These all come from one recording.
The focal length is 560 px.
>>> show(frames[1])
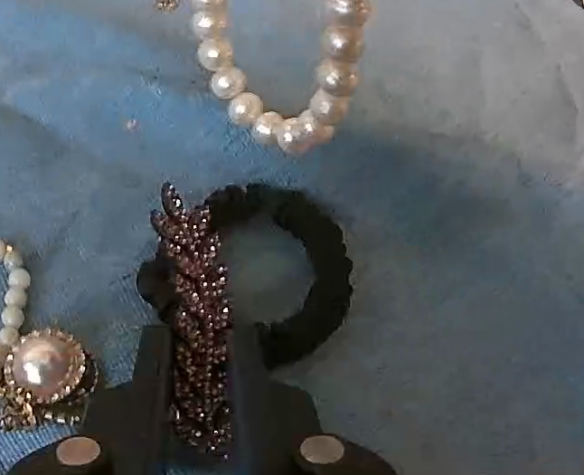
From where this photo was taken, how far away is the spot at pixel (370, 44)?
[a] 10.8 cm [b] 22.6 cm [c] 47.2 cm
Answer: [b] 22.6 cm
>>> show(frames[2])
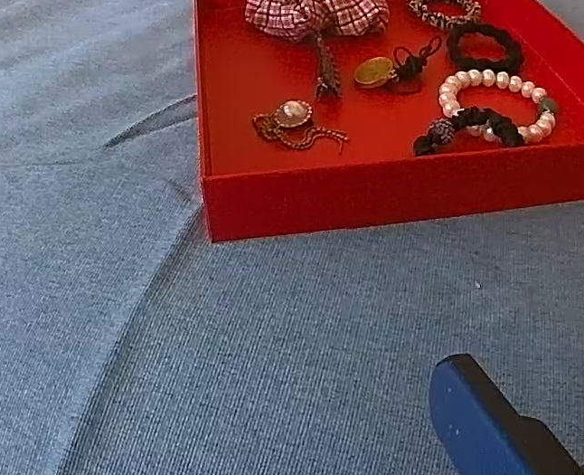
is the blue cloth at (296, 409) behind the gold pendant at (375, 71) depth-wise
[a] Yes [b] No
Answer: [b] No
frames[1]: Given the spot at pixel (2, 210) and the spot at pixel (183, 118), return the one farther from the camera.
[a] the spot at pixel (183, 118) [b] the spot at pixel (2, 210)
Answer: [a] the spot at pixel (183, 118)
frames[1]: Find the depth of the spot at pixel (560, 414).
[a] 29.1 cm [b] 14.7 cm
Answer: [b] 14.7 cm
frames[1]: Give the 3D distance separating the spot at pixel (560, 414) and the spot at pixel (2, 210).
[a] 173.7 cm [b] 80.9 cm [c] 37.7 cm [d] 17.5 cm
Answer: [d] 17.5 cm
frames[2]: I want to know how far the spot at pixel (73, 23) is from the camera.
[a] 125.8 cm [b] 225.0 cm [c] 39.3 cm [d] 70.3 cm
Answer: [c] 39.3 cm
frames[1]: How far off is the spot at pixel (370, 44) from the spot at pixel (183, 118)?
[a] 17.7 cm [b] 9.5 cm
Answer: [b] 9.5 cm
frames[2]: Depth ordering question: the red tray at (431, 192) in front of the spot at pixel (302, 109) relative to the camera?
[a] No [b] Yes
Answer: [b] Yes
